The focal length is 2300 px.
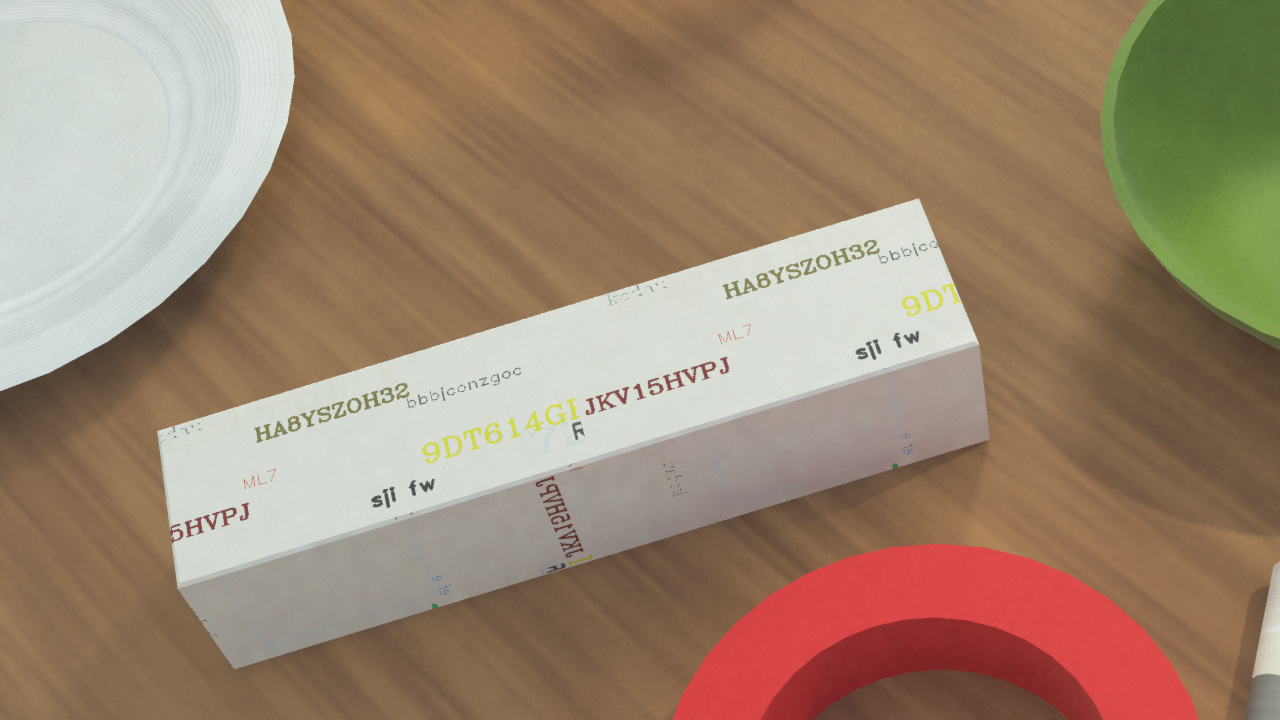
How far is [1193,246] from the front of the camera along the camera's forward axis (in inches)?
21.29

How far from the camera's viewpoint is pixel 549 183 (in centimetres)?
60.9

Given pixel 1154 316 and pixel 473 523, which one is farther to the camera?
pixel 1154 316

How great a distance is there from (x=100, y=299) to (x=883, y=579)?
8.96 inches

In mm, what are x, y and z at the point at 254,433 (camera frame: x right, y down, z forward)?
(-89, 17, 529)

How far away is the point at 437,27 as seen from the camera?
65.1cm

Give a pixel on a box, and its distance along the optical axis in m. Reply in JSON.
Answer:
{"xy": [572, 435], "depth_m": 0.512}

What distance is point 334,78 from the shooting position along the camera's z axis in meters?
0.65

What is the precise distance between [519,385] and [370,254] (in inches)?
3.96

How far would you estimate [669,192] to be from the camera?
600 millimetres

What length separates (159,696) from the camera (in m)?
0.54

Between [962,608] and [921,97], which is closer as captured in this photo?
[962,608]

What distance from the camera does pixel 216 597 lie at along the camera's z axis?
0.52 metres

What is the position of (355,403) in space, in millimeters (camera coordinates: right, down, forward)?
(-65, 10, 528)

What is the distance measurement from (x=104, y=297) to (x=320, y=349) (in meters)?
0.06

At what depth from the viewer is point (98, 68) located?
661 millimetres

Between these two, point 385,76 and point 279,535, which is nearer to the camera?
point 279,535

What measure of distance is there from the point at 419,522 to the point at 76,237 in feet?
0.55
